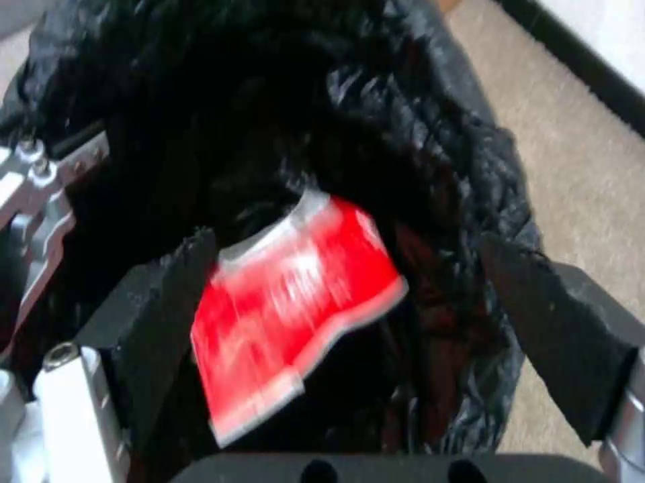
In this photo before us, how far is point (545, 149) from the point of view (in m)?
0.65

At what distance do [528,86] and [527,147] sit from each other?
0.13m

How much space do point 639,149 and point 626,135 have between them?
0.03 m

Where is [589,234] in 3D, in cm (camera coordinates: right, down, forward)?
(49.9, -1.3, 60.6)

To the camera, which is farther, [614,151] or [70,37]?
[614,151]

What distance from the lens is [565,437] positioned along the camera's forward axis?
0.48 m

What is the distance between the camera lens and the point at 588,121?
69.4 cm

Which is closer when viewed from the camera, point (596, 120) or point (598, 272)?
point (598, 272)

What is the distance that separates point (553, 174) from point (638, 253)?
183mm

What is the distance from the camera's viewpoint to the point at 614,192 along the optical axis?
64.4cm

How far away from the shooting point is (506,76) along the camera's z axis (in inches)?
27.50

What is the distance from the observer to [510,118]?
2.173 ft

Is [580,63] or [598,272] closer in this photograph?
[598,272]

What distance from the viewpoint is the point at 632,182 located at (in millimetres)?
659

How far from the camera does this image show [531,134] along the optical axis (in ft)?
2.16

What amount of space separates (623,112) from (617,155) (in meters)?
0.07

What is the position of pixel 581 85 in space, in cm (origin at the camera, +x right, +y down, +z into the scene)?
(57.1, -26.2, 71.5)

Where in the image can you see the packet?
(295, 302)
